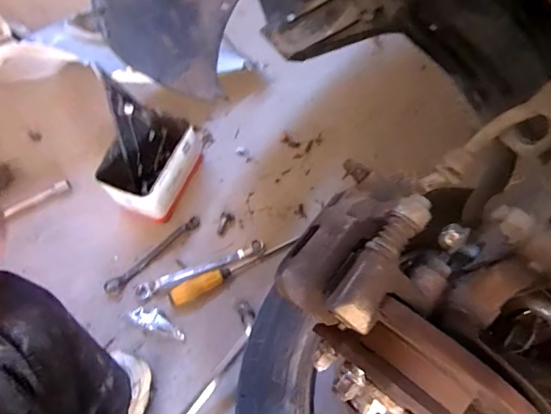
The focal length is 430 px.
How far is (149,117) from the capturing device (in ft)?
2.540

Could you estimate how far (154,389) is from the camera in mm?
676

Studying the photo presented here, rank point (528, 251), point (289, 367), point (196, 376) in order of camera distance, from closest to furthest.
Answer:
1. point (528, 251)
2. point (289, 367)
3. point (196, 376)

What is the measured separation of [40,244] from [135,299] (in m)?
0.208

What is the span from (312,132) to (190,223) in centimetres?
29.7

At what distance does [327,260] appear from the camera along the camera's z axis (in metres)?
0.311

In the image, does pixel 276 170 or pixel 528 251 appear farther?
pixel 276 170

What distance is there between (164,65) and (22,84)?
0.516 metres

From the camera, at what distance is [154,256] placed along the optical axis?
764 mm

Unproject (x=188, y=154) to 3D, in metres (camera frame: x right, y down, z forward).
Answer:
(-0.154, -0.092, 0.768)

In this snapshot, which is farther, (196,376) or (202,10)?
(196,376)

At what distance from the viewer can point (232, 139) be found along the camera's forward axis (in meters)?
0.863

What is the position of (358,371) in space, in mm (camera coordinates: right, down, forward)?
(63, 125, 322)

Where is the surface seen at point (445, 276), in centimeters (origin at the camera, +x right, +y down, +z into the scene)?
(11.8, 4.9, 29.5)

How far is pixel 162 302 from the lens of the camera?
0.713 m

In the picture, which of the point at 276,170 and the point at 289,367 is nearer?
the point at 289,367

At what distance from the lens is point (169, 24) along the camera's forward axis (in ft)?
1.938

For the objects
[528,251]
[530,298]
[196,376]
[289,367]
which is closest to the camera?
[528,251]

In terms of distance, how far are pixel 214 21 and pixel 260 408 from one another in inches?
20.01

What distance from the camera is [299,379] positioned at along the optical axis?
1.635 feet

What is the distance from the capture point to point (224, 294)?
2.372ft

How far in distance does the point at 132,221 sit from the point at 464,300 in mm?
658

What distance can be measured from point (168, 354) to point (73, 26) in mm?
625
